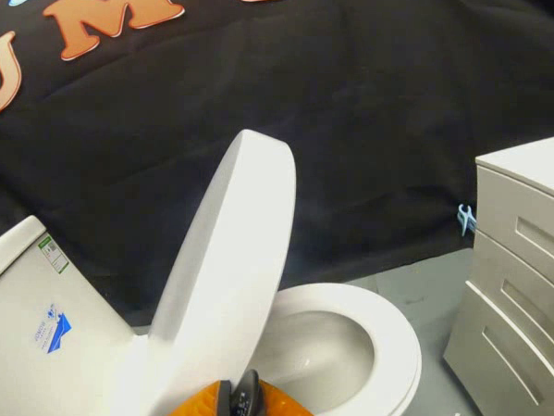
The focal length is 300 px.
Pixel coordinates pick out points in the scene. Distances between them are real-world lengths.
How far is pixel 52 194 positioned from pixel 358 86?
1.255 meters

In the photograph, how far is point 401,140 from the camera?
3.455 feet

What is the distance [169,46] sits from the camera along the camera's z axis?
823 mm

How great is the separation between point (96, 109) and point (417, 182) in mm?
1246

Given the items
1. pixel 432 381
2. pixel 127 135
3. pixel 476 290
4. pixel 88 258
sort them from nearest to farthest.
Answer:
pixel 476 290, pixel 432 381, pixel 127 135, pixel 88 258

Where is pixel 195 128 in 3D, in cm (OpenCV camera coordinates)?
(-26.5, -32.0, 96.1)

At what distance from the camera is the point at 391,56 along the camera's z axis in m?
0.914

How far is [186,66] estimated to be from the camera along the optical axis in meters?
0.867

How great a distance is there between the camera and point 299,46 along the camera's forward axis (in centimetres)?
88.6

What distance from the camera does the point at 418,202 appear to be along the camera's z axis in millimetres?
1150

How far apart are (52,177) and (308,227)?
41.10 inches

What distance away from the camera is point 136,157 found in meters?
0.970

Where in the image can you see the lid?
(228, 260)

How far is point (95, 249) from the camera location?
3.589 feet

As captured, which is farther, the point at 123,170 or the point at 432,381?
the point at 123,170

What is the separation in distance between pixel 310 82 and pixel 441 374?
1.123m

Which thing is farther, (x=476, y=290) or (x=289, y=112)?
(x=289, y=112)

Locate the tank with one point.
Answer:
[6, 353]

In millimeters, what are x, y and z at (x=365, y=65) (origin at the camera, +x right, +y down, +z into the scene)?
(336, -606, 928)
